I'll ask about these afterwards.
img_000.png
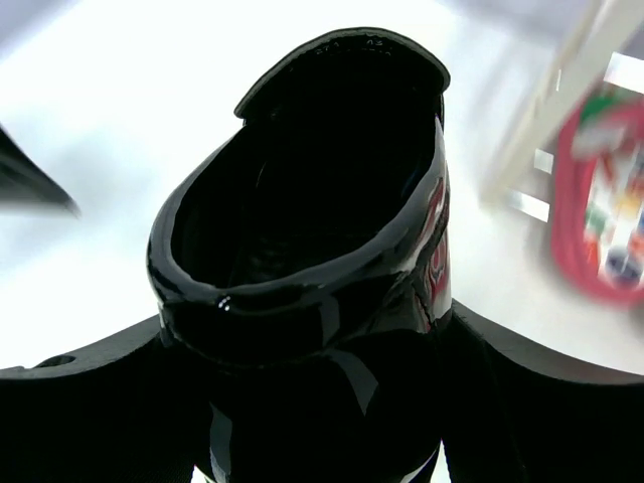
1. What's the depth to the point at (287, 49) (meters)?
roughly 0.504 m
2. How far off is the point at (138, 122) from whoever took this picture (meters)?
roughly 0.468 m
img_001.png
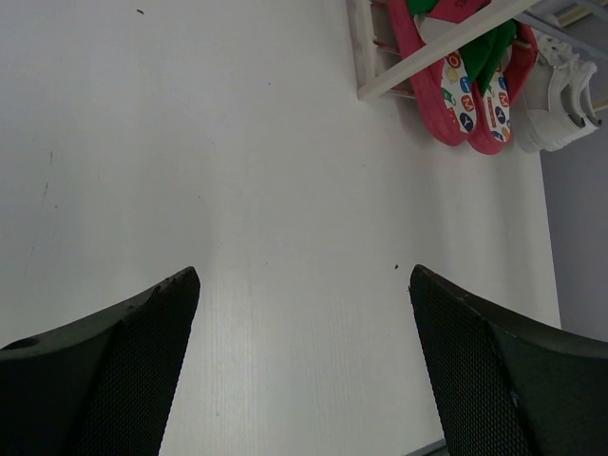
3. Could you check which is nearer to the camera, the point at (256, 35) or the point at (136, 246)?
the point at (136, 246)
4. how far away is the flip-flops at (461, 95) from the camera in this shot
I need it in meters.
roughly 0.478 m
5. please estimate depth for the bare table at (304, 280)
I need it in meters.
roughly 0.393 m
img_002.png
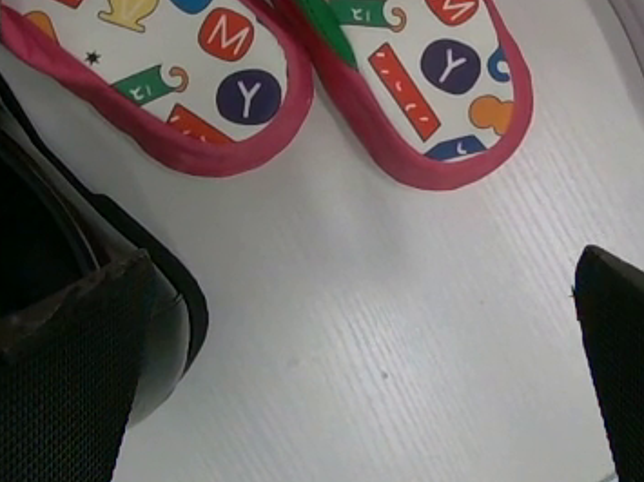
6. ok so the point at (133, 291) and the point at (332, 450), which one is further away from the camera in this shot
the point at (332, 450)
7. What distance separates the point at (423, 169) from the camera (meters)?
roughly 0.311 m
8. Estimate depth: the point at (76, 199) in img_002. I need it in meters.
roughly 0.281 m
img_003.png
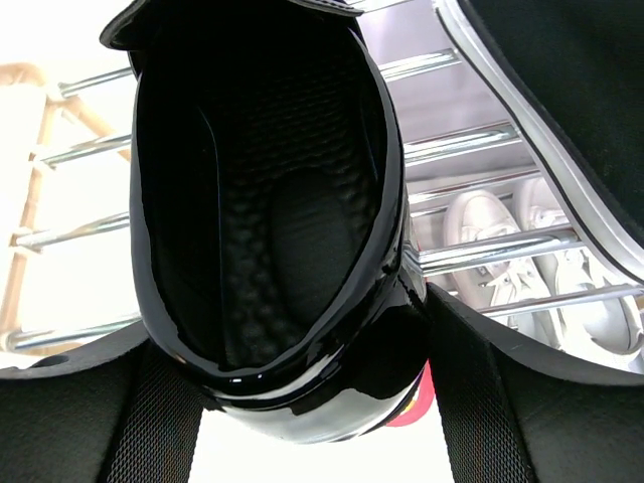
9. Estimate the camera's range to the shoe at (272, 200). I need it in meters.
roughly 0.129 m
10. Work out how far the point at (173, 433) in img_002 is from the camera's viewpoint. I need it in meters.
roughly 0.343 m
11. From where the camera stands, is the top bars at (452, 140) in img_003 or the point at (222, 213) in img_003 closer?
the point at (222, 213) in img_003
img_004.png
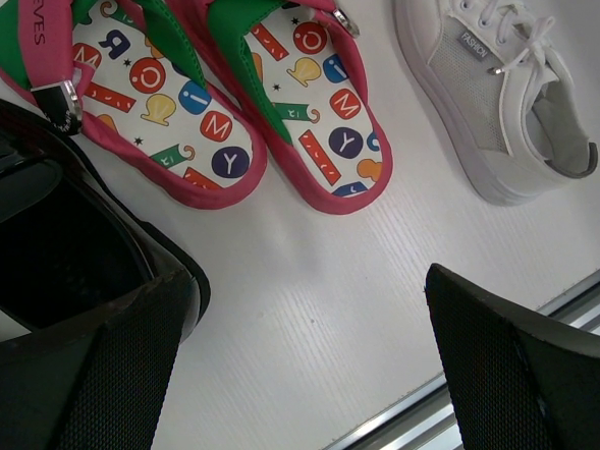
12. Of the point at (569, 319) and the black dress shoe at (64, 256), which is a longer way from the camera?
the point at (569, 319)
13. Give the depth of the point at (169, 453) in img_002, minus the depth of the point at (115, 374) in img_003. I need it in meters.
0.271 m
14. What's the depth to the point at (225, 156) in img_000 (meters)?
roughly 0.135 m
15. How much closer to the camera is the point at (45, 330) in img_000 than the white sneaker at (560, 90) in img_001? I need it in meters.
0.197 m
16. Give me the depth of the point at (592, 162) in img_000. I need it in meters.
roughly 0.344 m
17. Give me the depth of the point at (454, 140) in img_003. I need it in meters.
roughly 0.196 m
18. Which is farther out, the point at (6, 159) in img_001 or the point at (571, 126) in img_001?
the point at (571, 126) in img_001
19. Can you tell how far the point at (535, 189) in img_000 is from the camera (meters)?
roughly 0.397 m
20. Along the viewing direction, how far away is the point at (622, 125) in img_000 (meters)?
roughly 0.354 m
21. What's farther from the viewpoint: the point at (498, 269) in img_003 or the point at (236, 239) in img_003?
the point at (498, 269) in img_003
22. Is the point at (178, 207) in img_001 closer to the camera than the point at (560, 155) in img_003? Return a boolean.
false
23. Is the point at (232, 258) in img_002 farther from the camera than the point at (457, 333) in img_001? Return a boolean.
true
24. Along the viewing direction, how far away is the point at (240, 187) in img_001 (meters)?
roughly 0.368 m
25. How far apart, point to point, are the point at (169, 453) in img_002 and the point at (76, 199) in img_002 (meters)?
roughly 0.133 m
